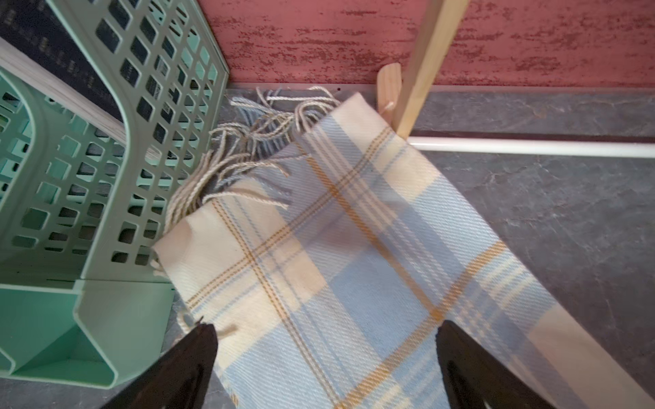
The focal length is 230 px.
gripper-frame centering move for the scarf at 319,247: Left by 5 mm and down by 50 mm.
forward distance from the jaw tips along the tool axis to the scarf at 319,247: 119 mm.
